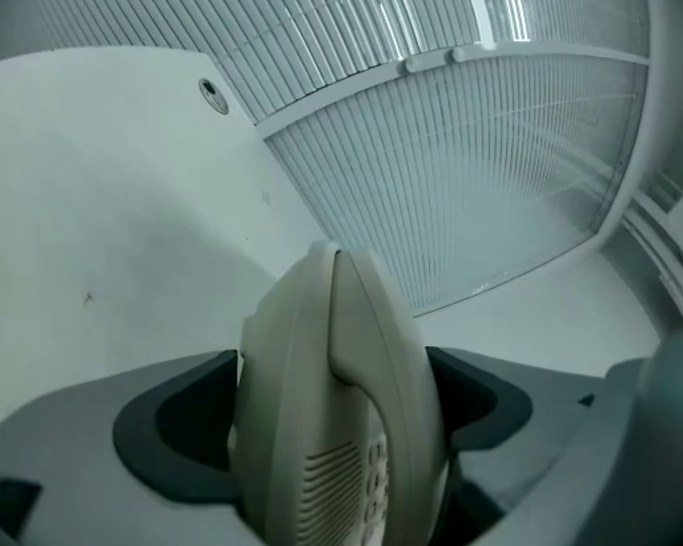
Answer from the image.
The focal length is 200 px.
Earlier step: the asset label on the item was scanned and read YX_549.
Prompt: Of the two, the handset at x=394, y=373 and the spot at x=450, y=308, which one is farther back?
Response: spot at x=450, y=308

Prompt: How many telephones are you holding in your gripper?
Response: Just one.

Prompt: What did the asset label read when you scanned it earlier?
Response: The asset label read YX_549.

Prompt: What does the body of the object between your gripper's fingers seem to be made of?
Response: It seems to be made of hard plastic.

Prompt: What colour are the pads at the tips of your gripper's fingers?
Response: The pads on your gripper's fingers are black.

